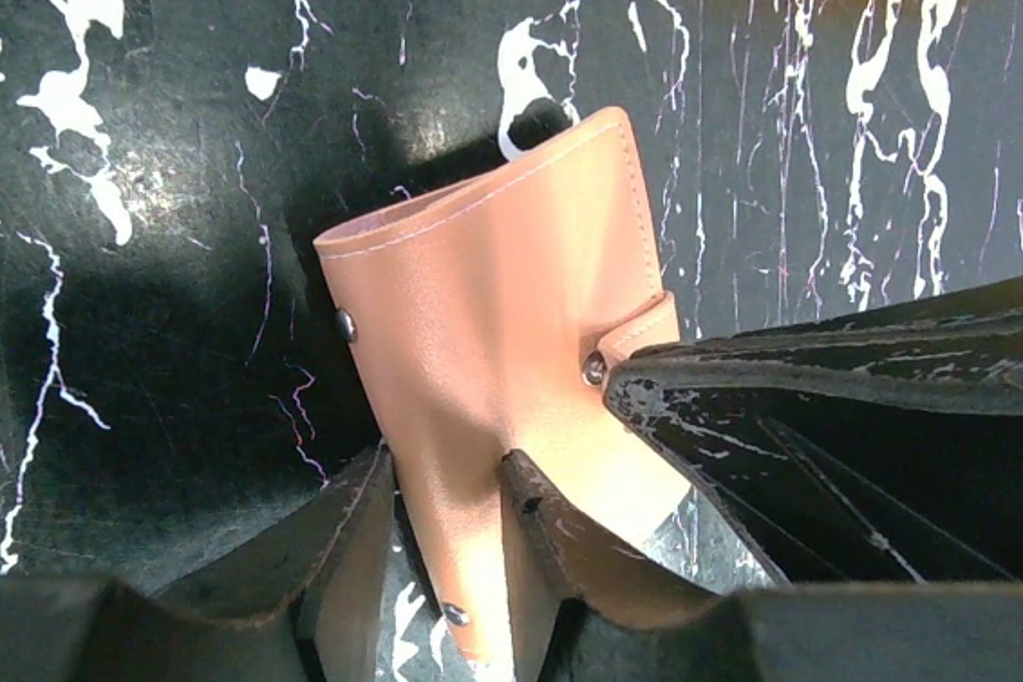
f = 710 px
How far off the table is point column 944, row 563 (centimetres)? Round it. 9 cm
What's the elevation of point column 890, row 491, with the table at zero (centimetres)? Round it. 8 cm
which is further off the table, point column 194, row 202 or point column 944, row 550 point column 944, row 550
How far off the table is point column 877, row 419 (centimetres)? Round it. 8 cm
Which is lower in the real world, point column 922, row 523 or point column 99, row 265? point column 99, row 265
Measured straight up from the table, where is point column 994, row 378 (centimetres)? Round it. 9 cm
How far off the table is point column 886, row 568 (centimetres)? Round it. 8 cm
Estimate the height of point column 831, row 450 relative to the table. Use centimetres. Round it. 7 cm
